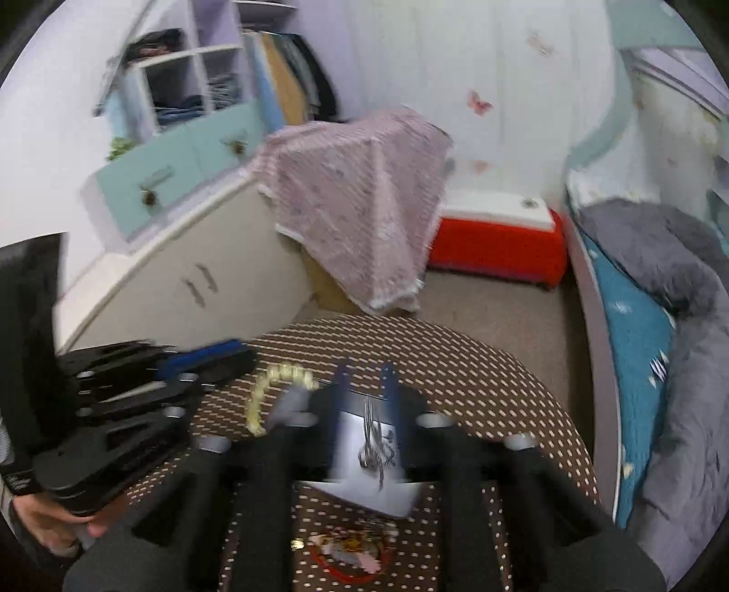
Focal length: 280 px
How far does the camera sit from the spot at 333,239?
1.049 m
The spot at 412,85 is how far from the spot at 424,328?
1.361 m
Which is the far one, the spot at 338,249 or the spot at 424,328?
The spot at 338,249
Does the spot at 208,94 appear closer to the camera than the spot at 474,422 in this picture?
No
Is the spot at 412,85 or is the spot at 324,410 the farther one from the camera?
The spot at 412,85
